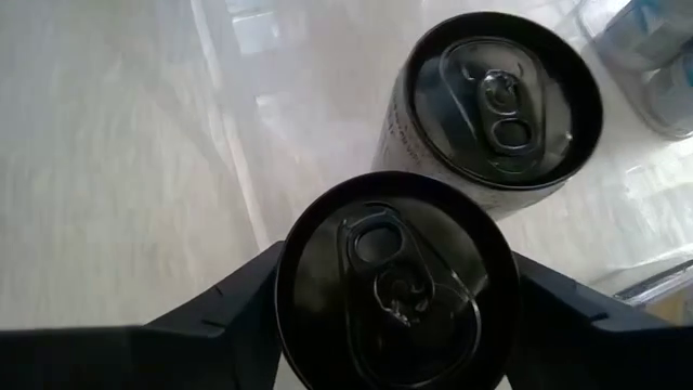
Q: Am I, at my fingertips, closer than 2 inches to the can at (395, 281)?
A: Yes.
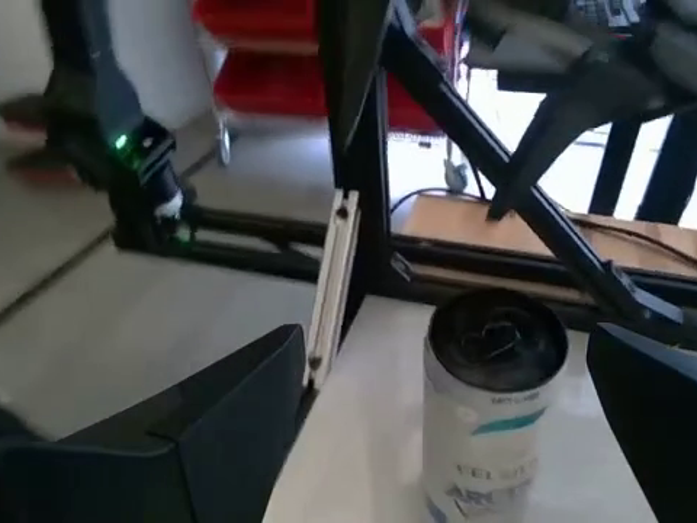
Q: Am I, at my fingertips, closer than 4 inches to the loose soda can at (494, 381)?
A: Yes.
